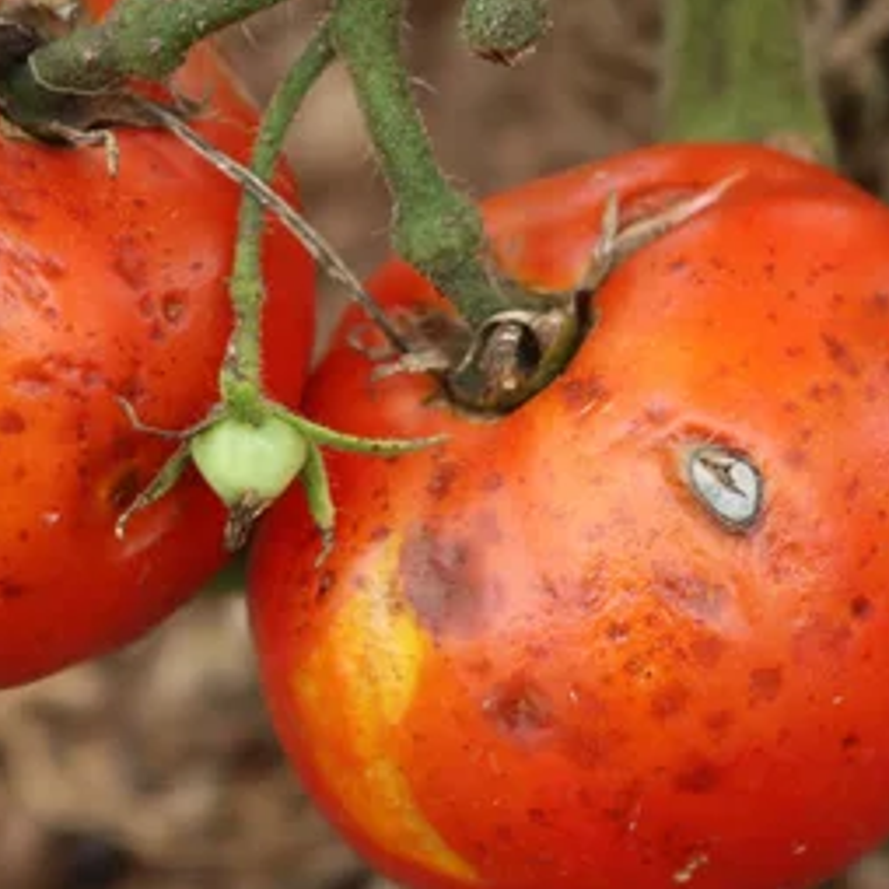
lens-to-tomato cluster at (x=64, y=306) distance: 331 millimeters
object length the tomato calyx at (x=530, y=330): 36 millimeters
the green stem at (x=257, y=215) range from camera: 328 millimeters
